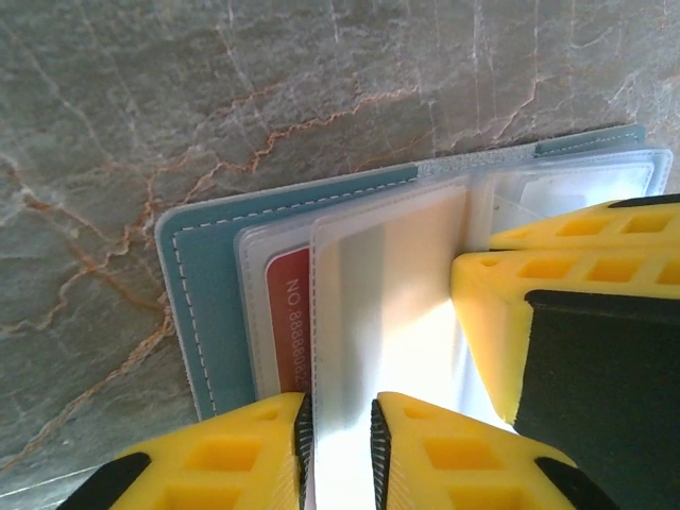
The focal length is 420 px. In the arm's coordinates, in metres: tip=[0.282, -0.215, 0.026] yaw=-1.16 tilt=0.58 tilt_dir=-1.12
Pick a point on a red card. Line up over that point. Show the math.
Red card: at (287, 319)
Where the gripper would land: (328, 397)
Error right in the picture ≈ -0.008 m
Error up in the picture ≈ 0.024 m
Picture right, in the arm's axes = (cos(yaw), sin(yaw)) = (cos(-1.16), sin(-1.16)) = (0.399, -0.917)
Picture up, in the arm's axes = (-sin(yaw), cos(yaw)) = (0.917, 0.399)
Move = error right * picture right + error up * picture up = -0.008 * (0.399, -0.917) + 0.024 * (0.917, 0.399) = (0.019, 0.017) m
New position = tip + move = (0.282, -0.215) + (0.019, 0.017) = (0.301, -0.198) m
Length of the move = sqrt(0.019^2 + 0.017^2) = 0.025 m
Already lined up (within 0.02 m)? 0.025 >= 0.02, so no
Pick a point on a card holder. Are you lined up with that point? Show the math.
Card holder: at (202, 287)
Where the gripper would land: (328, 397)
Error right in the picture ≈ -0.022 m
Error up in the picture ≈ 0.032 m
Picture right, in the arm's axes = (cos(yaw), sin(yaw)) = (cos(-1.16), sin(-1.16)) = (0.399, -0.917)
Picture up, in the arm's axes = (-sin(yaw), cos(yaw)) = (0.917, 0.399)
Move = error right * picture right + error up * picture up = -0.022 * (0.399, -0.917) + 0.032 * (0.917, 0.399) = (0.021, 0.033) m
New position = tip + move = (0.282, -0.215) + (0.021, 0.033) = (0.303, -0.182) m
Length of the move = sqrt(0.021^2 + 0.033^2) = 0.039 m
Lined up (within 0.02 m)? 0.039 >= 0.02, so no
